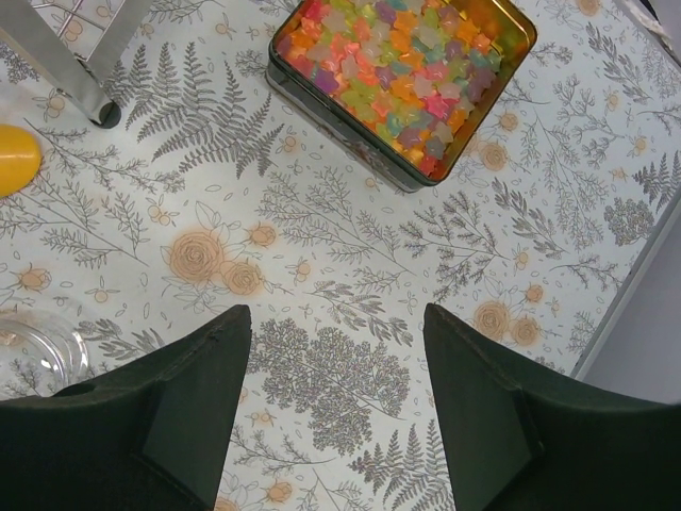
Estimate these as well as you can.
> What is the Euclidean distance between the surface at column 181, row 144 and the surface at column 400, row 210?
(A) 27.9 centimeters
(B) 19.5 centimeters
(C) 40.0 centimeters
(B) 19.5 centimeters
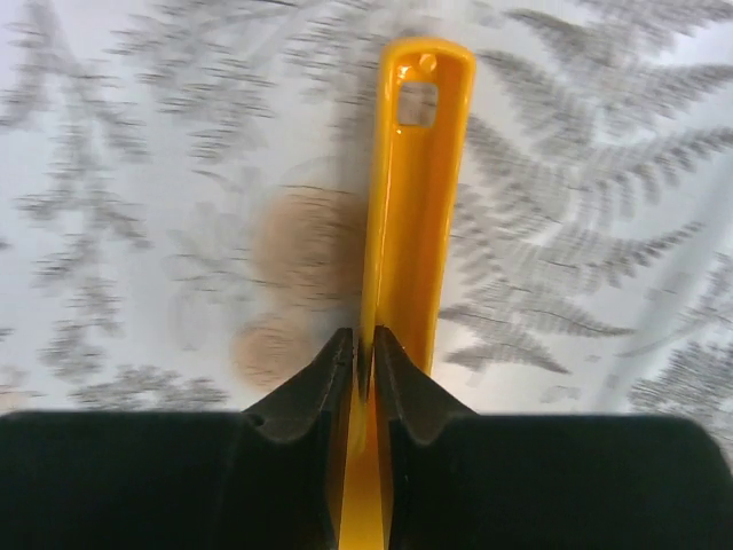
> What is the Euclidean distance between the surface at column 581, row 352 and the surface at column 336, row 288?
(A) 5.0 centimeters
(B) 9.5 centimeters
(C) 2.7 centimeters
(B) 9.5 centimeters
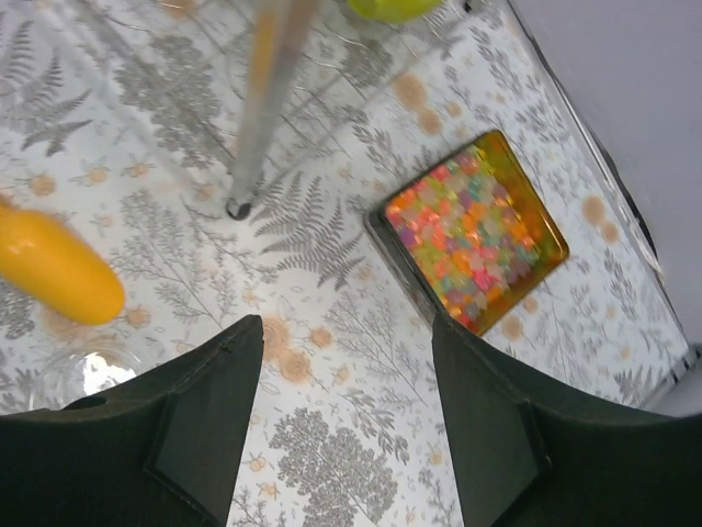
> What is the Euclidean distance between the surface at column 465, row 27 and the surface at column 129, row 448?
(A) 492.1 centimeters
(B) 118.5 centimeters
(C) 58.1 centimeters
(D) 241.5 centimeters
(C) 58.1 centimeters
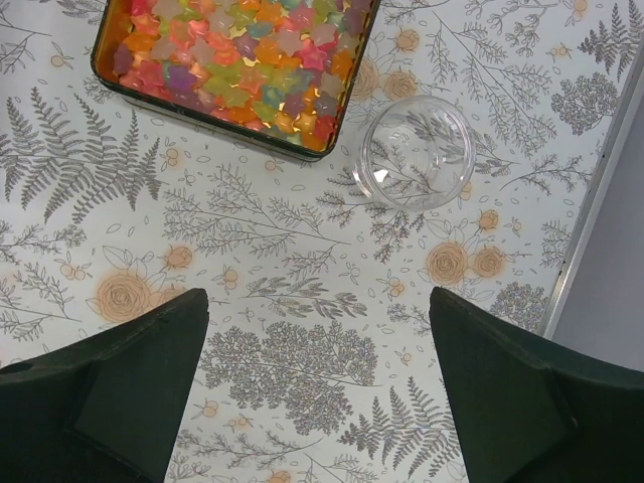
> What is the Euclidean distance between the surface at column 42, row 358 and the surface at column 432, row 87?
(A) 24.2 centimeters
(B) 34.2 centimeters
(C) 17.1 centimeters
(B) 34.2 centimeters
